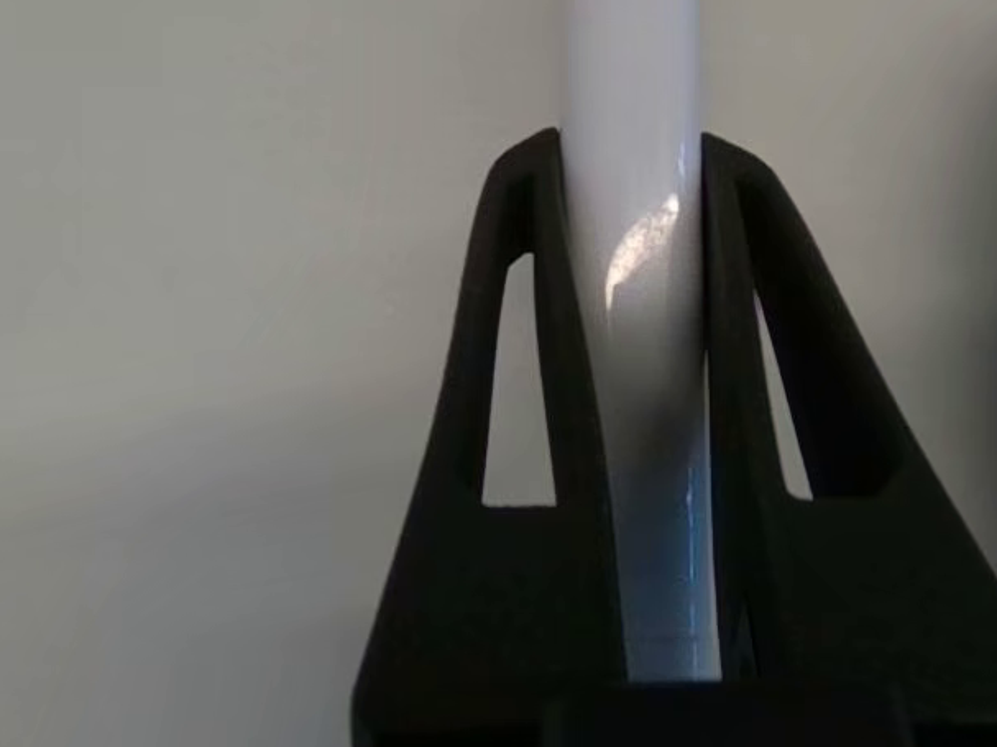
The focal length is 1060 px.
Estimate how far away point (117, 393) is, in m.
0.157
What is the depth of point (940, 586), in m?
0.073
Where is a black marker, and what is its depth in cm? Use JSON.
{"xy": [629, 9], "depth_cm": 11.7}
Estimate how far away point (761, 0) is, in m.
0.159
